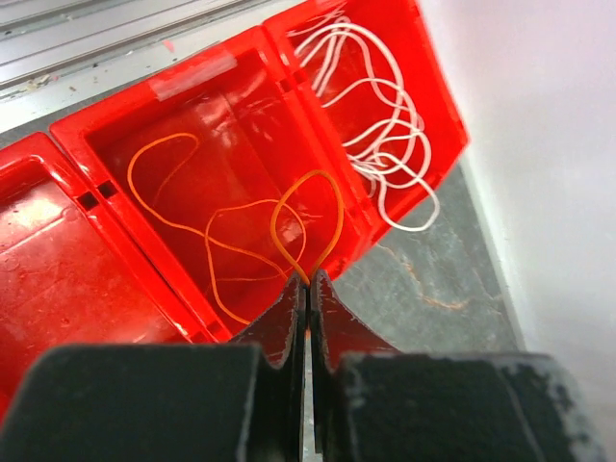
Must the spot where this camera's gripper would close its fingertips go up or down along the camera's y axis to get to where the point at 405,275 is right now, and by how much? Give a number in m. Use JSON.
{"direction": "down", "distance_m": 0.025}

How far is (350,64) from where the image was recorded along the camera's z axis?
31.5cm

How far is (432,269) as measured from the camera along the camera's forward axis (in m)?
0.400

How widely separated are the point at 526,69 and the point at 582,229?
16.9 cm

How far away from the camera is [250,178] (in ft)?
0.944

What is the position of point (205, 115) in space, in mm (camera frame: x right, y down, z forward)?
(-77, -82, 267)

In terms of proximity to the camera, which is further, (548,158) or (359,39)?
(548,158)

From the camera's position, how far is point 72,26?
0.250m

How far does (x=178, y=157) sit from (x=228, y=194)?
44 mm

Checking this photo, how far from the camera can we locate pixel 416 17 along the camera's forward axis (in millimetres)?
261

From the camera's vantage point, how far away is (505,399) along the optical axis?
1.22 inches

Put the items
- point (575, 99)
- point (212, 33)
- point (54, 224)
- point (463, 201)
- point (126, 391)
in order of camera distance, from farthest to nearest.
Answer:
point (463, 201)
point (575, 99)
point (212, 33)
point (54, 224)
point (126, 391)

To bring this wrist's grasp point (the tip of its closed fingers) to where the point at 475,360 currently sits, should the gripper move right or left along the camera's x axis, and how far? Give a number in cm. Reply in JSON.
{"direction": "right", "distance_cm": 1.7}

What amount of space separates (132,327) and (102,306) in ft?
0.079

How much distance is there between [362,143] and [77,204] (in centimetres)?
22.3

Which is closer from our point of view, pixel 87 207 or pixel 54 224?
pixel 87 207

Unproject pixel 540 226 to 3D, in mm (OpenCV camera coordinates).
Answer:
(248, -6, 410)

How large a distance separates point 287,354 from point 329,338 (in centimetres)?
1.5

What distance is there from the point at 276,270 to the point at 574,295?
35.1cm

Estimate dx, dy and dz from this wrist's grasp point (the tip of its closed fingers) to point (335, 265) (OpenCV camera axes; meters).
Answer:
(0.018, 0.005, 0.134)

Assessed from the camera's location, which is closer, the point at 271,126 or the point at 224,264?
the point at 271,126

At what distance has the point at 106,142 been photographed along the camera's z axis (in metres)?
0.216

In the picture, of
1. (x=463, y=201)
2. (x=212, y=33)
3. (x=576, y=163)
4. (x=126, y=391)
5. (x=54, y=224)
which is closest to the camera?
(x=126, y=391)

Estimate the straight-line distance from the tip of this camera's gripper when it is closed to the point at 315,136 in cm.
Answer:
11.0

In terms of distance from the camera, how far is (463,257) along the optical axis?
1.394 feet

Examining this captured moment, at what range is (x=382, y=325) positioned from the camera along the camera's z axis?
1.217ft

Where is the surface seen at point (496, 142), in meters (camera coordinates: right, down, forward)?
(0.193, -0.094, 0.397)
